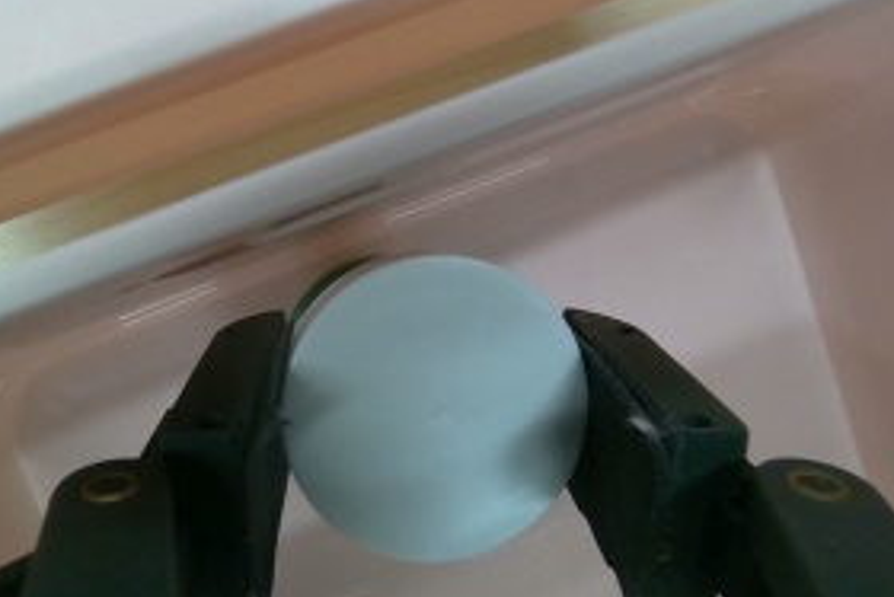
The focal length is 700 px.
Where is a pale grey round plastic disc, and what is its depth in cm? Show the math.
Location: (432, 410)
Edges: (434, 256), (434, 560)
Size in pixels = 560 − 256 = 304 px
Physical size ≈ 4.0 cm
Distance = focal length × physical size ÷ size in pixels = 700 × 4.0 ÷ 304 = 9.2 cm
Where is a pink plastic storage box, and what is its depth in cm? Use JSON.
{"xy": [892, 180], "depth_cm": 15.1}
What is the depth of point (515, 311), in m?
0.090
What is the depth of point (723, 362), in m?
0.181
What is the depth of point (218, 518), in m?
0.074
